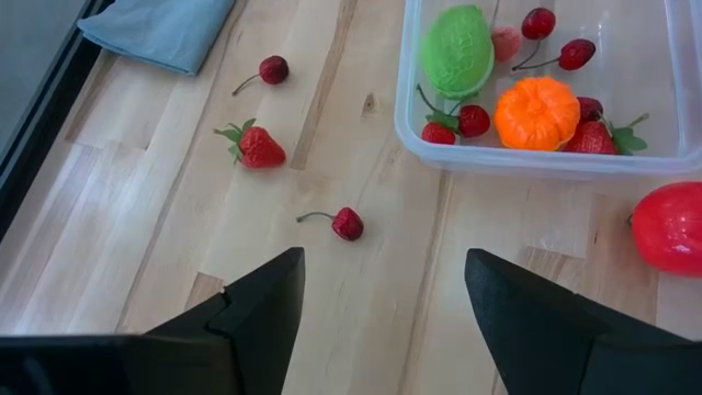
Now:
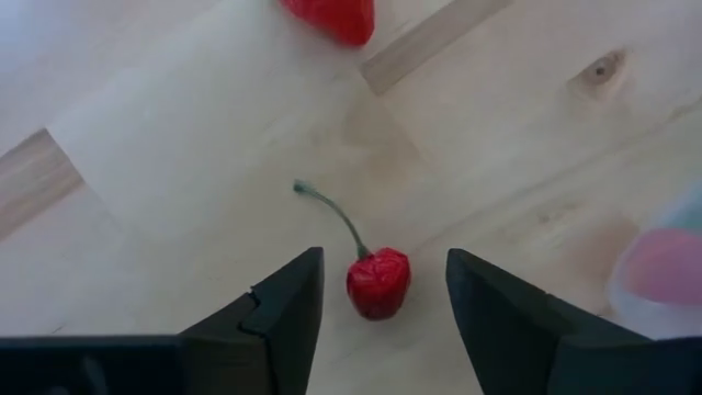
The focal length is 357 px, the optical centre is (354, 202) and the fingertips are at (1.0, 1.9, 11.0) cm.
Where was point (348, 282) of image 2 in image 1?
[334, 230]
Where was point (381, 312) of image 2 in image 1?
[355, 233]
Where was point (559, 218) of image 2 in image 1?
[397, 157]
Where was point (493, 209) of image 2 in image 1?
[371, 172]
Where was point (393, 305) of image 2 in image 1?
[358, 228]
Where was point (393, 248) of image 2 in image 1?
[344, 208]
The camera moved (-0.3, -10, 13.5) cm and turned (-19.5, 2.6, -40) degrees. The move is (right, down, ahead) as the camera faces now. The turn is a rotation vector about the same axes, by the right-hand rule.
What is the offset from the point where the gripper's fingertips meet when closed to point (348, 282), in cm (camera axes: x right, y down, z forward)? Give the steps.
Match in image 1: (334, 230)
Lens distortion: small
Corrected for the turn = (334, 230) rotated by (19.5, -2.6, 40) degrees = (346, 90)
Parallax in y = 90 - 282 = -192 px
Pixels from centre = 90 - 202 = -112 px
Depth = (focal length * move down - pixels from centre * move ahead) / parallax = (357 * (-10) - (-112) * 13.5) / (-192) = (-3570 - (-1512)) / (-192) = -2058 / (-192) = 10.7 cm
Right of the camera = (x - centre x) * depth / focal length = (348 - 354) * 10.7 / 357 = -0.2 cm
Down from the camera = (y - centre y) * depth / focal length = (282 - 202) * 10.7 / 357 = 2.4 cm
Offset = (right, down, depth) - fingertips = (-0.2, 2.4, 10.7) - (1.0, 1.9, 11.0) = (-1.2, 0.5, -0.3) cm
Between the fingers? yes
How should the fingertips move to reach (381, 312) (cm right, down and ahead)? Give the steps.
Match in image 1: (355, 233)
Lens distortion: small
Corrected for the turn = (355, 233) rotated by (19.5, -2.6, 40) degrees = (361, 107)
Parallax in y = 107 - 312 = -205 px
Pixels from centre = 107 - 202 = -95 px
Depth = (focal length * move down - pixels from centre * move ahead) / parallax = (357 * (-10) - (-95) * 13.5) / (-205) = (-3570 - (-1282.5)) / (-205) = -2287.5 / (-205) = 11.2 cm
Right of the camera = (x - centre x) * depth / focal length = (381 - 354) * 11.2 / 357 = 0.8 cm
Down from the camera = (y - centre y) * depth / focal length = (312 - 202) * 11.2 / 357 = 3.5 cm
Offset = (right, down, depth) - fingertips = (0.8, 3.5, 11.2) - (1.0, 1.9, 11.0) = (-0.2, 1.6, 0.2) cm
Between the fingers? maybe
